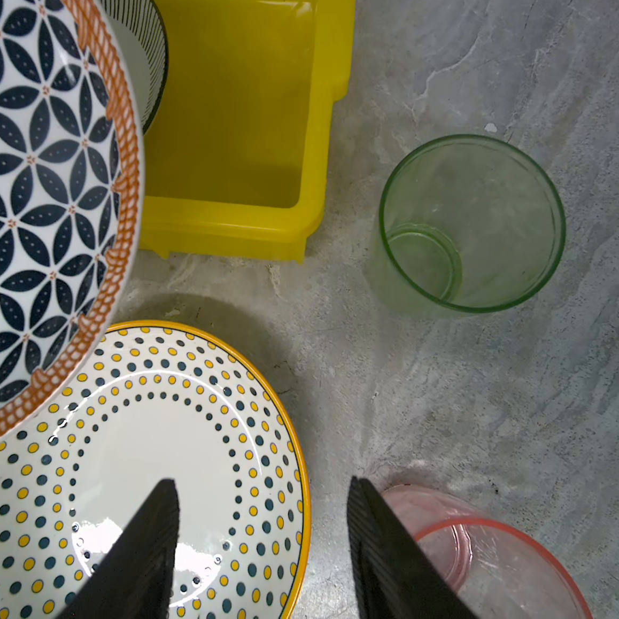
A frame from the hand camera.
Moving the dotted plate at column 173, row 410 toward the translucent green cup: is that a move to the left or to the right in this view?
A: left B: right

B: right

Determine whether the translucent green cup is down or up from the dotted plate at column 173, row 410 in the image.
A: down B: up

B: up

